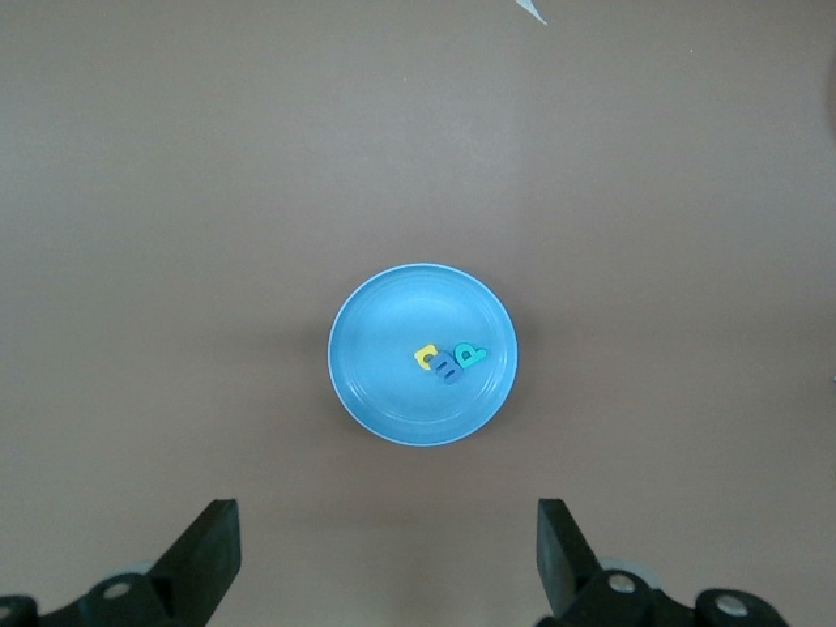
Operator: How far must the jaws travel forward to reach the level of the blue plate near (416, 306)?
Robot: about 37.9 centimetres
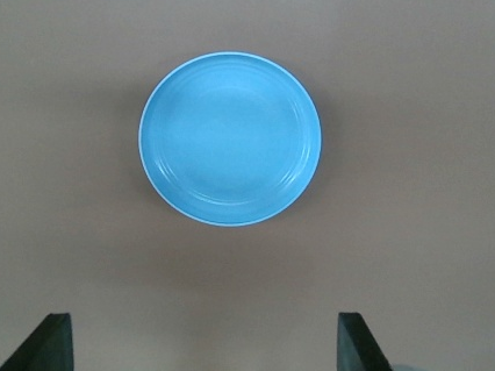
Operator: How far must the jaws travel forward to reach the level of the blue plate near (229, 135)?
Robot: about 34.8 centimetres
